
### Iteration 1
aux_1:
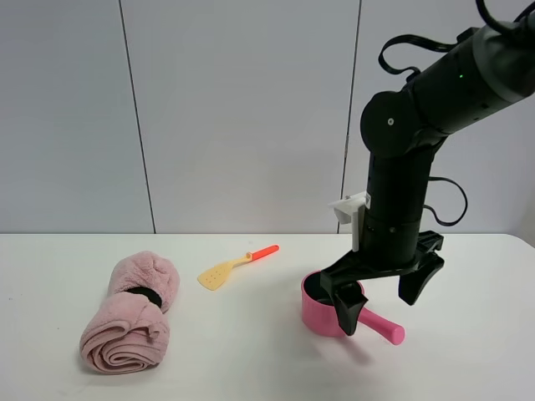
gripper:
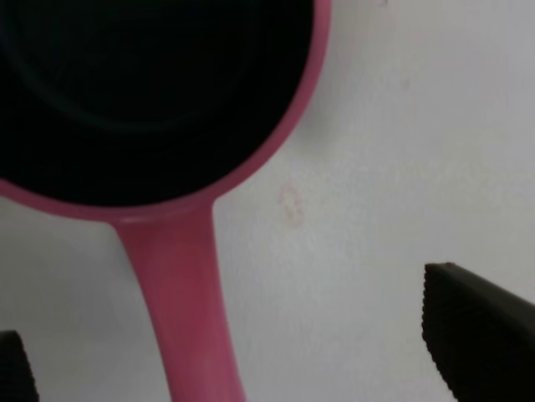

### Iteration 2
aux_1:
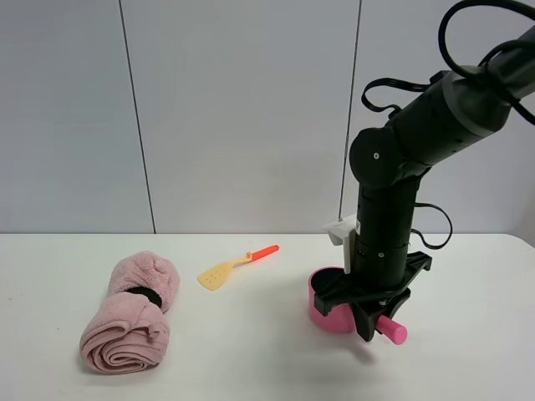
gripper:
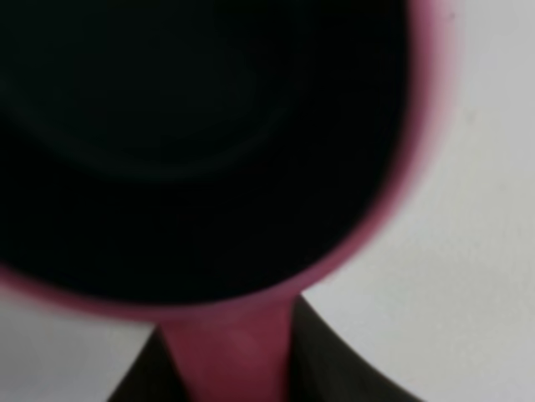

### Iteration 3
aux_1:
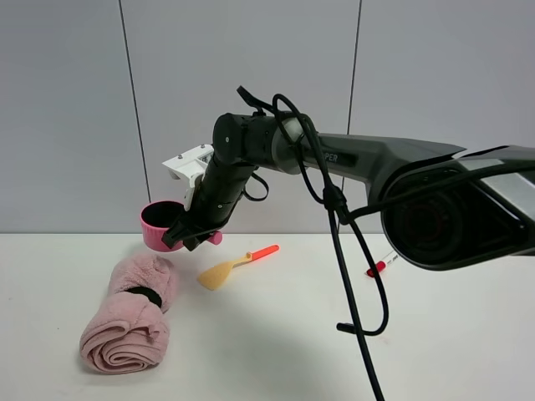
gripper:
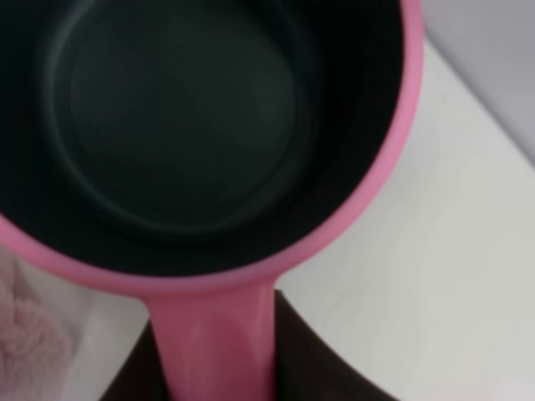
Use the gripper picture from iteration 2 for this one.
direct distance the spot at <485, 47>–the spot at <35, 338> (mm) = 126
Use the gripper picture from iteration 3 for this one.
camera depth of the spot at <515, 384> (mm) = 175
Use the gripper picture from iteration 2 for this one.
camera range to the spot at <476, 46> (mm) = 109
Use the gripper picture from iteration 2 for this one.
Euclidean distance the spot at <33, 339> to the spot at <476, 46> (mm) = 125
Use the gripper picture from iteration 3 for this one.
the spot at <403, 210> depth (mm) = 185
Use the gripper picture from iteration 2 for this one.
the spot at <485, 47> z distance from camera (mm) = 108
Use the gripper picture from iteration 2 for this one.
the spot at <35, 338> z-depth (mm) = 127
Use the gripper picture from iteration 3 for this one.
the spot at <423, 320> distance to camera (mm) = 176
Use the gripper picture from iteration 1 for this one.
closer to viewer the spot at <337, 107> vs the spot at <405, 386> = spot at <337, 107>
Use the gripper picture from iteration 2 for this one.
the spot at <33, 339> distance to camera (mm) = 128
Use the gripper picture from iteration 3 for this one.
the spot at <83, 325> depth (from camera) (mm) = 159
